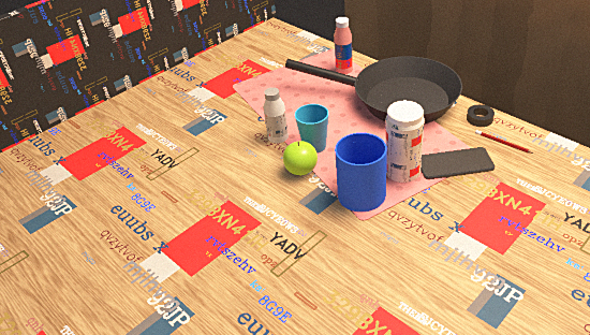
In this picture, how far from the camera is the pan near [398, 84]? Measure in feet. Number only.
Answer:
4.3
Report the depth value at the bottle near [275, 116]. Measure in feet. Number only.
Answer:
3.7
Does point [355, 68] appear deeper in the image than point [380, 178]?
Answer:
yes
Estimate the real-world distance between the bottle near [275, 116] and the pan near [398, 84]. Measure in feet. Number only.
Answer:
1.1
